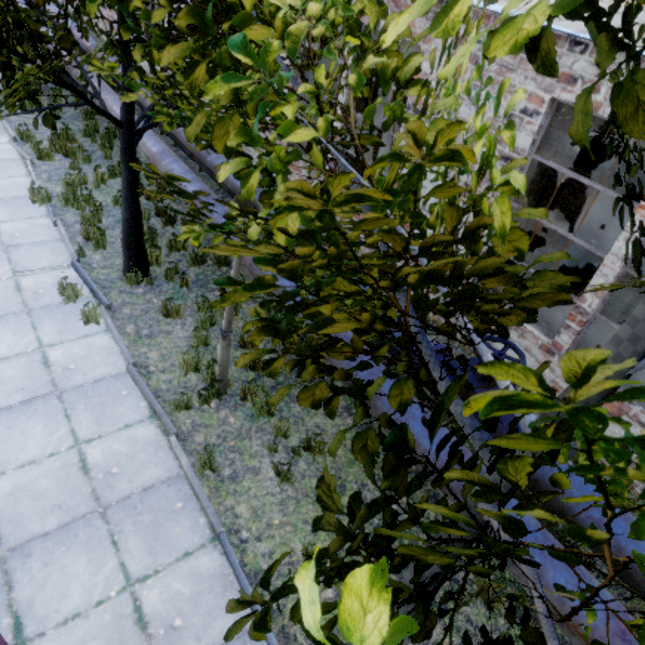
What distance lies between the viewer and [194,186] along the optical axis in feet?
30.6

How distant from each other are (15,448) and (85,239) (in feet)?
16.0

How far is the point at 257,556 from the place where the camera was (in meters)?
5.39

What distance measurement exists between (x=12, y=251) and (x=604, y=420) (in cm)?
1030

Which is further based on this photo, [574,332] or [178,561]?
[574,332]

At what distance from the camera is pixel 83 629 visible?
4.61m

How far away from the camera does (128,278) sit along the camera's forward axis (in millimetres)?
8640

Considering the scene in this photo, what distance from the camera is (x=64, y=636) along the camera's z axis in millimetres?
4542

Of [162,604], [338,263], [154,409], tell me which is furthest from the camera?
[154,409]

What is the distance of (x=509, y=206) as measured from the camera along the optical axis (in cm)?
190

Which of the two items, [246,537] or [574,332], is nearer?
[246,537]

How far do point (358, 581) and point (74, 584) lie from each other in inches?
195

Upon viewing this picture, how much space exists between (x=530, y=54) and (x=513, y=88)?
21.3 feet

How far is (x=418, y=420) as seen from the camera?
5.63m

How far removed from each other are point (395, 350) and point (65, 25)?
6357 mm

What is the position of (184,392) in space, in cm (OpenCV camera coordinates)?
(-204, 104, 704)

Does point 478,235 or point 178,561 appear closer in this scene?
point 478,235

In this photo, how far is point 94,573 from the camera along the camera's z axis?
500 centimetres

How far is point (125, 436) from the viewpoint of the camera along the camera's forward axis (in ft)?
20.7

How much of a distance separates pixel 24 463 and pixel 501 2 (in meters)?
9.09

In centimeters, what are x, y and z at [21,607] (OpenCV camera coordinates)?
(-297, 281, 467)

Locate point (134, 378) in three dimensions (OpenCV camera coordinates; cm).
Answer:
(-276, 83, 698)

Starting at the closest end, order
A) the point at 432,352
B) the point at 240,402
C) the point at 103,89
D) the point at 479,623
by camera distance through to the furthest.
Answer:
the point at 432,352
the point at 479,623
the point at 240,402
the point at 103,89
